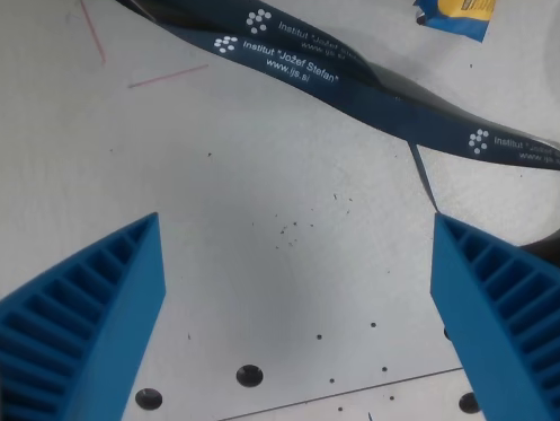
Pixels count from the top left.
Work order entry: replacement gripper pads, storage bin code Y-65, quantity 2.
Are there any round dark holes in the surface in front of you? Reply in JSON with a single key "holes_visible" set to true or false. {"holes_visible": true}
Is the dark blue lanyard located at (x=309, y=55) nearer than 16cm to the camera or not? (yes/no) no
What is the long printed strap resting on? A light grey, marked surface.
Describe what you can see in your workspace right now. Two blue ribbed gripper fingers reach in from the left and right over a light grey surface with dark specks, round holes and a couple of faint red lines. A dark strap with white printing runs across the upper part of the view. Near the top right edge, part of a blue and yellow item is visible.
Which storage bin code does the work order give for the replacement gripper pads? The storage bin code is Y-65.
